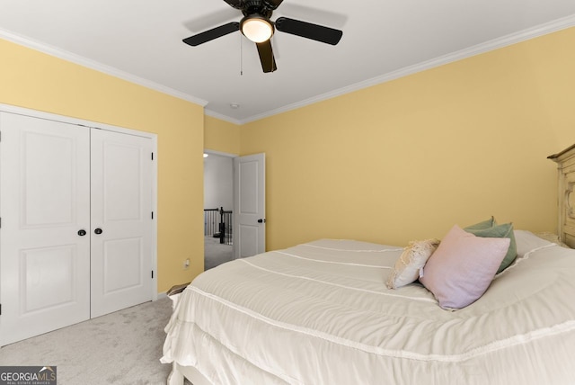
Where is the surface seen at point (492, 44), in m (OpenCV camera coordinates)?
(1.96, -1.41, 2.42)

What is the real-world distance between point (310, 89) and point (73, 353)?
146 inches

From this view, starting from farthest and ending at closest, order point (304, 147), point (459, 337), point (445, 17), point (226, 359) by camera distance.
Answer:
point (304, 147) → point (445, 17) → point (226, 359) → point (459, 337)

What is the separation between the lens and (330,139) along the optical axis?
3607mm

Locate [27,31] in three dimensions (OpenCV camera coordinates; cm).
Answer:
(-230, -142, 224)

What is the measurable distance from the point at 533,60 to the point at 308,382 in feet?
10.4

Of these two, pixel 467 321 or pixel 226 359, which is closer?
pixel 467 321

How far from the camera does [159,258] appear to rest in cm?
331

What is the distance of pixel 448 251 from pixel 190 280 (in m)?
3.38

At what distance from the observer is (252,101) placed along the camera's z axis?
3.83m

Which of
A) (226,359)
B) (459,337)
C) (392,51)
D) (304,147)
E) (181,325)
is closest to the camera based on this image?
(459,337)

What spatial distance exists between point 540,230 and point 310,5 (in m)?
2.76

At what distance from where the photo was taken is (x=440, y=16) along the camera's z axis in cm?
208

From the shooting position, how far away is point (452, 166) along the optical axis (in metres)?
2.67

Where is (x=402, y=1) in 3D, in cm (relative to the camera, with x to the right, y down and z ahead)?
(87, -144, 191)

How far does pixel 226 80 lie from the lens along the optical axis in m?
3.16

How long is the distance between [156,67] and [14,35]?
113cm

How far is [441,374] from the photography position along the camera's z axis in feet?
2.47

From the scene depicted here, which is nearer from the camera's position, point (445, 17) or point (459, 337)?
point (459, 337)

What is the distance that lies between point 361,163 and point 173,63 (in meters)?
2.50

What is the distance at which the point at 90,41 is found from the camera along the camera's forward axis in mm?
2387

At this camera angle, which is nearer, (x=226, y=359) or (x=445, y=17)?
(x=226, y=359)

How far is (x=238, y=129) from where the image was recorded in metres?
4.79
